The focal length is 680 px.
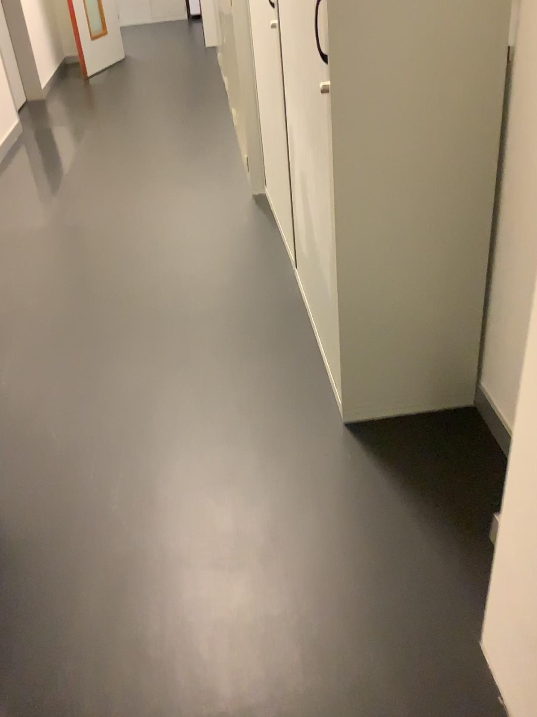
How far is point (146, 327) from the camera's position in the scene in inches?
102

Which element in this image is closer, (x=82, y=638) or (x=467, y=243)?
(x=82, y=638)

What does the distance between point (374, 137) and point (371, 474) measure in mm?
876

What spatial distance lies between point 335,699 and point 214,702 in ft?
0.79

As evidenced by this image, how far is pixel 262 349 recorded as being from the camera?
2.40m

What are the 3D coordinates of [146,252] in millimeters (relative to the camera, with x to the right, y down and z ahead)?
(-565, -489, 3148)

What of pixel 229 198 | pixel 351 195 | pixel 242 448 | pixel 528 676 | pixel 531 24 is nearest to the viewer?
pixel 528 676

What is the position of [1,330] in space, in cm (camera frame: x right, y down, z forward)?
(-105, -11, 267)

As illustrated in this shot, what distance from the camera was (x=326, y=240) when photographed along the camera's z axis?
1.98m

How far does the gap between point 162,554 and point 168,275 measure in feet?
4.97

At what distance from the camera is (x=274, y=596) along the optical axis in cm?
157

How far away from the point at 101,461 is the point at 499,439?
112cm

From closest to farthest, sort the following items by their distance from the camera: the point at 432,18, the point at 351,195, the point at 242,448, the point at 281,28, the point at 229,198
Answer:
1. the point at 432,18
2. the point at 351,195
3. the point at 242,448
4. the point at 281,28
5. the point at 229,198

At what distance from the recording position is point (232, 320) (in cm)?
258

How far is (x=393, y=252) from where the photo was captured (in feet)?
5.82

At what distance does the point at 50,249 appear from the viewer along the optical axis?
3.29 m

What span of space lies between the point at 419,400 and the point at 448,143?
78 centimetres

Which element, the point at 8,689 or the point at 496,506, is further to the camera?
the point at 496,506

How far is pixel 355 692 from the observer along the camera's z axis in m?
1.36

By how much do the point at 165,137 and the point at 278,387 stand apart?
3.05 m

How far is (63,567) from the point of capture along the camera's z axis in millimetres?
1678

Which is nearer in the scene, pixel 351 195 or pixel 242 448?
pixel 351 195

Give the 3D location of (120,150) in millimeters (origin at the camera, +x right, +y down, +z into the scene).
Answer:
(-992, -1399, 4543)
